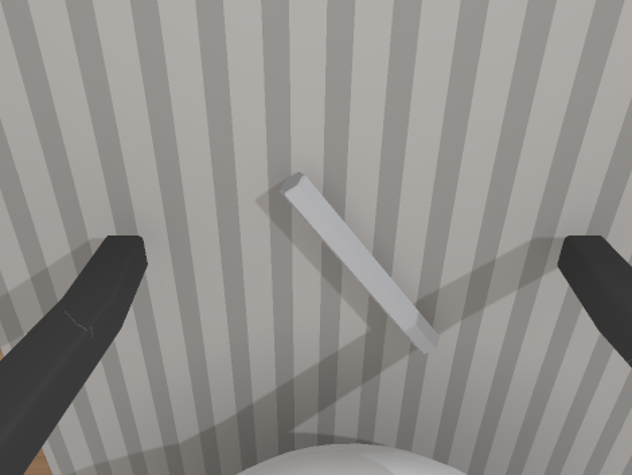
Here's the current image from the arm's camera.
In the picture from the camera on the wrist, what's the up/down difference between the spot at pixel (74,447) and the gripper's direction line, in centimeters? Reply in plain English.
9.0 cm down relative to the gripper axis.
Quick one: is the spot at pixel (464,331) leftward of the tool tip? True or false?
false
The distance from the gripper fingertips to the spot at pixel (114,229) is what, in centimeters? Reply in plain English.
It's 5.9 cm.
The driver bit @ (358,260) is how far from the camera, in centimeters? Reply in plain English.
12.9 cm.
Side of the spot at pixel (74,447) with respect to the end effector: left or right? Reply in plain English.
The answer is left.
